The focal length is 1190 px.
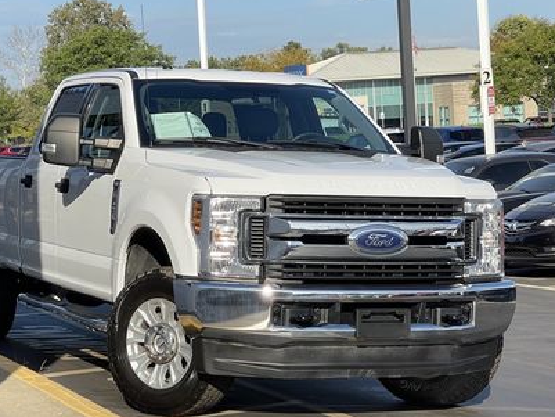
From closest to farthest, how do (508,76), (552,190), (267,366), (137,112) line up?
(267,366)
(137,112)
(552,190)
(508,76)

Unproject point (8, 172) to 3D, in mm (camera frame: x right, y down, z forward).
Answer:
(-2319, -311, 10186)

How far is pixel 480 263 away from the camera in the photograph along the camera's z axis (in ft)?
23.9

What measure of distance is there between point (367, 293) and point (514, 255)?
33.2 ft

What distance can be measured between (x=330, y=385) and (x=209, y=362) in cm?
220

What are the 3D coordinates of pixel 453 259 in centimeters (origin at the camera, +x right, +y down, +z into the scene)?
(105, 31, 710)

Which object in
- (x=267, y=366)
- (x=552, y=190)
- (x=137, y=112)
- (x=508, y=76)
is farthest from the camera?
(x=508, y=76)

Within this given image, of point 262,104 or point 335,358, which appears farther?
point 262,104

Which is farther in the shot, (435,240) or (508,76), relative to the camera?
(508,76)

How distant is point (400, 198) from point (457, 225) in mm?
419

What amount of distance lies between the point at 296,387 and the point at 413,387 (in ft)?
3.51

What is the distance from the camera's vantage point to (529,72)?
73149 mm

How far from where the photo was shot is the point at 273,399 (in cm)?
828

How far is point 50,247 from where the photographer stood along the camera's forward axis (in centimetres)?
914

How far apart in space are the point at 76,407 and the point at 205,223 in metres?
1.67

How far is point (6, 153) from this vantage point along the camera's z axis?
10855 mm

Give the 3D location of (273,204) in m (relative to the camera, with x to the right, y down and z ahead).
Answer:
(-0.02, -0.02, 6.79)

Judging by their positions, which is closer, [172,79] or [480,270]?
[480,270]

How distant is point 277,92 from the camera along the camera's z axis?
8822 millimetres

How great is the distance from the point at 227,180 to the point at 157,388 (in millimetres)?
1455

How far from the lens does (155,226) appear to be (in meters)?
7.27

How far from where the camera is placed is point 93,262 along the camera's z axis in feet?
27.5

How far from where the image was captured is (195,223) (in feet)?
22.6
